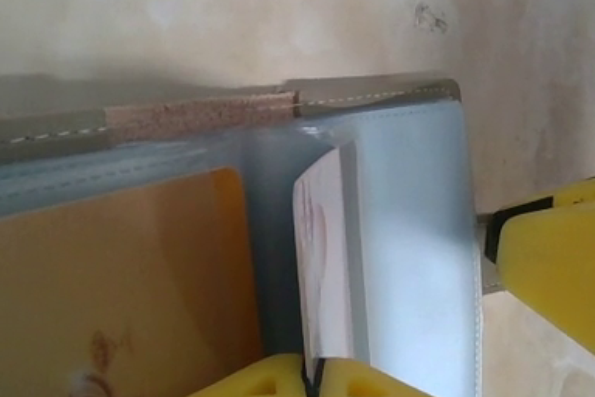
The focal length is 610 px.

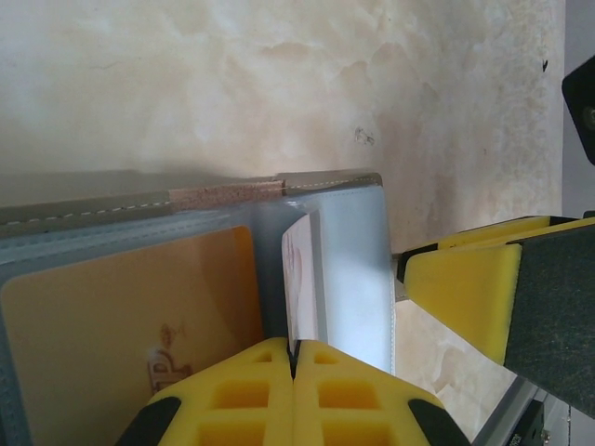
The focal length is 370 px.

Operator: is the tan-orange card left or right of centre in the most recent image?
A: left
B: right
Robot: A
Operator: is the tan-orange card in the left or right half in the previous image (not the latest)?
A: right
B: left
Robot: B
